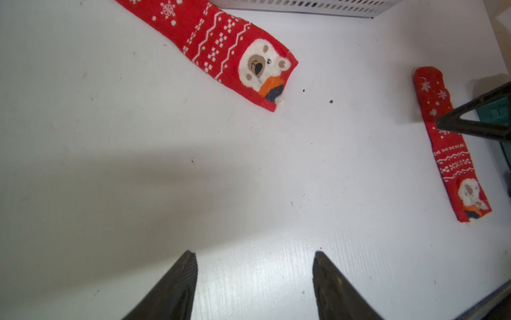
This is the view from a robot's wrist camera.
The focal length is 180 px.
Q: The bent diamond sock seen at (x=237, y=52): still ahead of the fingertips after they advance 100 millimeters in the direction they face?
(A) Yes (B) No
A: A
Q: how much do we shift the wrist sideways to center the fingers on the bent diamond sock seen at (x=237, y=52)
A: 1.8 centimeters left
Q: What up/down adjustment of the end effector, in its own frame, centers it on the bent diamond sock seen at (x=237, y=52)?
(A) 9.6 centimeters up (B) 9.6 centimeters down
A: A
